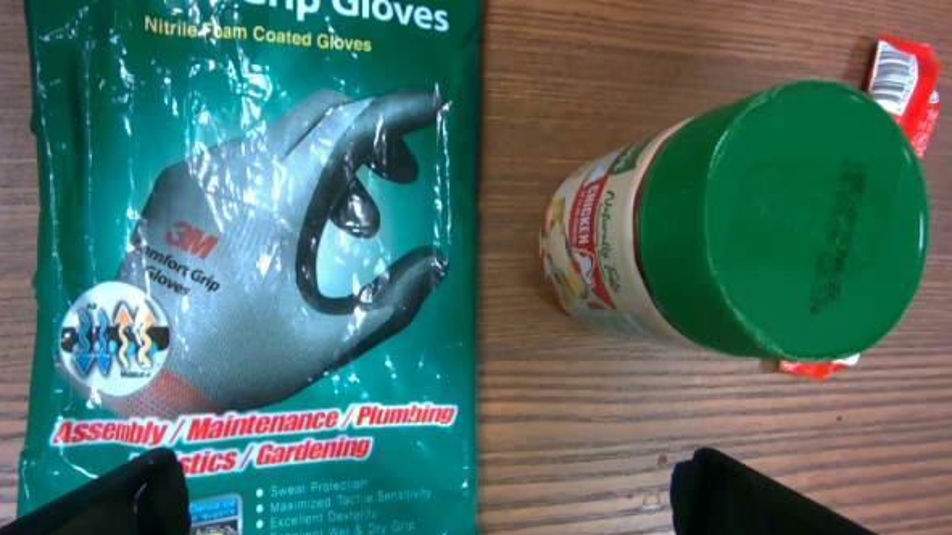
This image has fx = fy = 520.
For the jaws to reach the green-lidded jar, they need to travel 3 inches right, 1 inch up and 2 inches forward.
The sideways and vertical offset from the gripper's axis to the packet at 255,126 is 2 inches left and 2 inches up.
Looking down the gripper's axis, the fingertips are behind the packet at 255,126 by 4 inches.
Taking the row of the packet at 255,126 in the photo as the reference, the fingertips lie below it.
